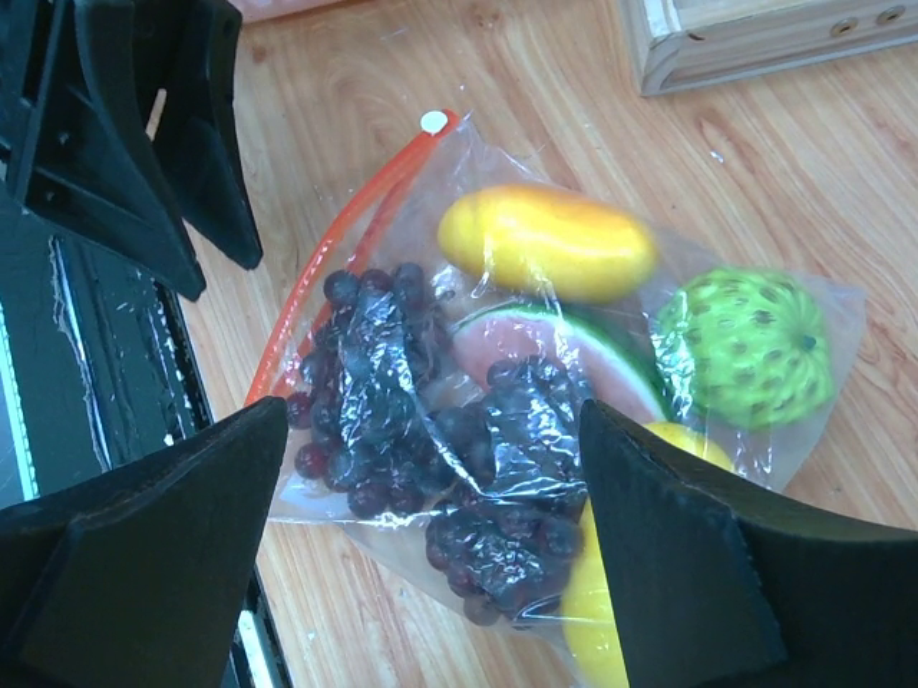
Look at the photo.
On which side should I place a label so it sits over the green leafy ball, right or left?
right
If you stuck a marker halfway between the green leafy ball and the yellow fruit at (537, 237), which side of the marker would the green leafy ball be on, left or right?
right
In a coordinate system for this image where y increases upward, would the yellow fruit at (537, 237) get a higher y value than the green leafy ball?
yes
